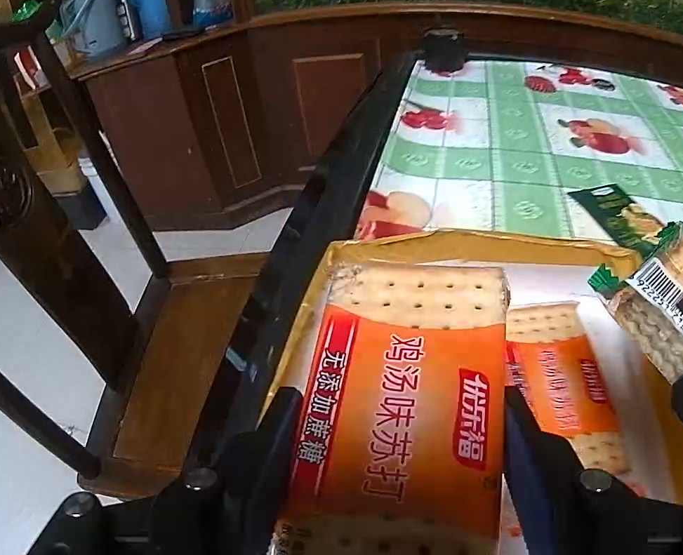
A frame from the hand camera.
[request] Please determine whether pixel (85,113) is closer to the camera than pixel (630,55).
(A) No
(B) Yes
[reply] (B) Yes
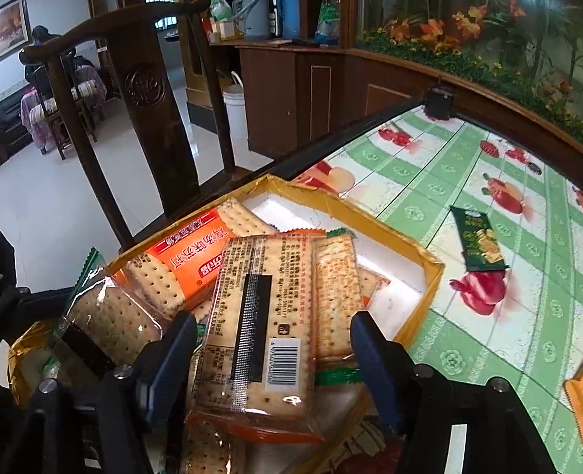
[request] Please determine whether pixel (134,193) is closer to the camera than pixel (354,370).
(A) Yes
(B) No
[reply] (B) No
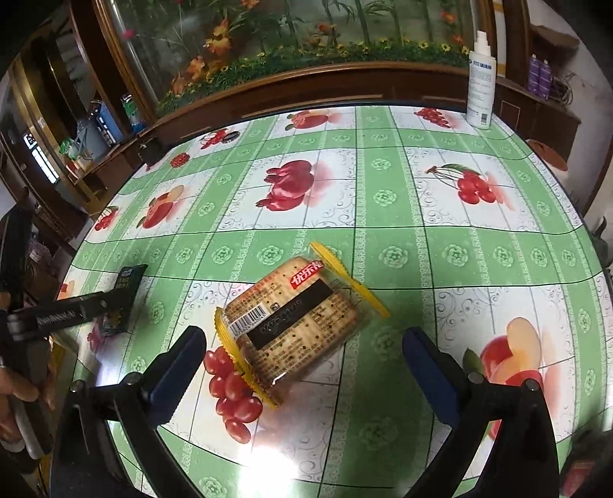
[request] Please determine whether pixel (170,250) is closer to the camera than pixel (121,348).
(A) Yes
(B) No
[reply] (B) No
